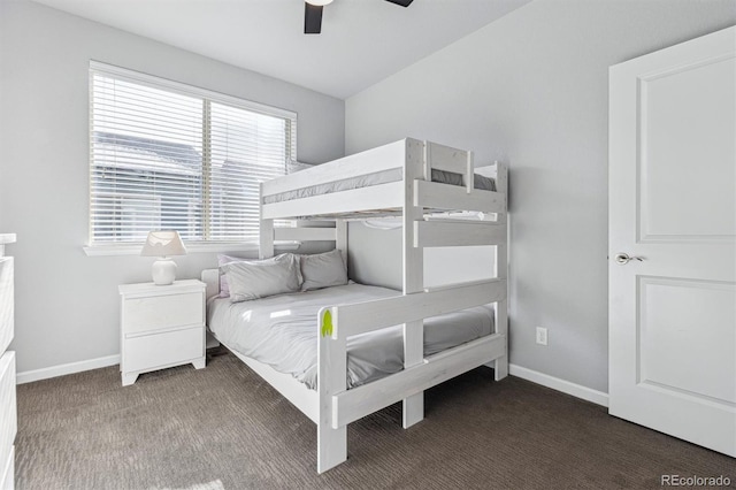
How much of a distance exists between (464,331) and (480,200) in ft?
2.69

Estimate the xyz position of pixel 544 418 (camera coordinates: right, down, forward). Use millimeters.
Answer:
(979, 960, 2012)

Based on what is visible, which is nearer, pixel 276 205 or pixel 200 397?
pixel 200 397

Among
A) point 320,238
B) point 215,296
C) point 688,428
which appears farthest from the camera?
point 320,238

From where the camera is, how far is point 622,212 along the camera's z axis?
1962 mm

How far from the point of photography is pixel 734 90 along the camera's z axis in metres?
1.63

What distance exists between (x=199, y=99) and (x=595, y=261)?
333 cm

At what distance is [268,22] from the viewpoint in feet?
8.70

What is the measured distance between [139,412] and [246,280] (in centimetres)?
109

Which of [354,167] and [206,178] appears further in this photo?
[206,178]

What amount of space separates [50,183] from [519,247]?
3.32 metres

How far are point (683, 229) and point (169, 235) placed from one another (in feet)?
10.3

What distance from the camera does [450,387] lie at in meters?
2.43

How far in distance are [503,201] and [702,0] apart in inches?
53.1

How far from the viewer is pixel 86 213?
8.80 ft

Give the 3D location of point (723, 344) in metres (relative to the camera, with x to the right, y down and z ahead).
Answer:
(1.65, 0.46, 1.68)

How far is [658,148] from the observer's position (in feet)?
6.07

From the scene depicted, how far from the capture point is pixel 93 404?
2.18 meters

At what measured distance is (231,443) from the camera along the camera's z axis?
5.83ft

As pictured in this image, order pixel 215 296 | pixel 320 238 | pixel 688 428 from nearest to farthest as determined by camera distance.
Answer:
pixel 688 428
pixel 215 296
pixel 320 238

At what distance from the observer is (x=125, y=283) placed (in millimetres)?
2830

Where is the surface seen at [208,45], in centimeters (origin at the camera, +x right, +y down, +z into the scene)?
(-131, -164, 299)
